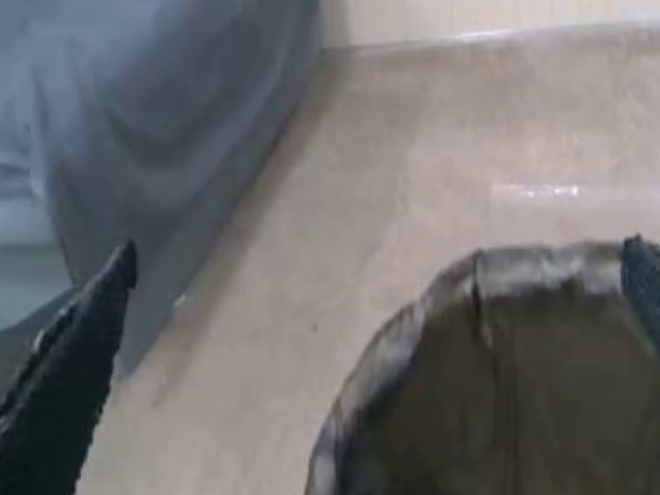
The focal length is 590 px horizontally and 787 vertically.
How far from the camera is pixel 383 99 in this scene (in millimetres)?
1166

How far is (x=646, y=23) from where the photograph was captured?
116.0cm

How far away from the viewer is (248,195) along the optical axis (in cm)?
101.9

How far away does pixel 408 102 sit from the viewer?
1128 millimetres

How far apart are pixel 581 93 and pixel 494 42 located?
0.257m

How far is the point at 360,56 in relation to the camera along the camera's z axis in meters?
1.329

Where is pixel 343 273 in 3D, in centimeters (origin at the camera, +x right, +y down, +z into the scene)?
(1.8, 2.9, 82.6)

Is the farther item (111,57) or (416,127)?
(416,127)

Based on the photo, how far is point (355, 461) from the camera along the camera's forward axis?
301 mm

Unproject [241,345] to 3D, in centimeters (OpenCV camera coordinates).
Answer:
(-11.5, 9.6, 76.7)

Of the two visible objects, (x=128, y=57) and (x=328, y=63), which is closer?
(x=128, y=57)

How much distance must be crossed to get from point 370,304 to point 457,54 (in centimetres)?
62.2

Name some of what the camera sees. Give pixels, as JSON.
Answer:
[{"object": "bin", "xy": [496, 455]}]

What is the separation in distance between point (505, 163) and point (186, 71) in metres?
0.494

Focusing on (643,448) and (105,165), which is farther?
(105,165)

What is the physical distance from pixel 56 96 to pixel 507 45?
0.908m

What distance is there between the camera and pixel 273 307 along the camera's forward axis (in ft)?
2.654

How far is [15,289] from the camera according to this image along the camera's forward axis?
0.738 meters
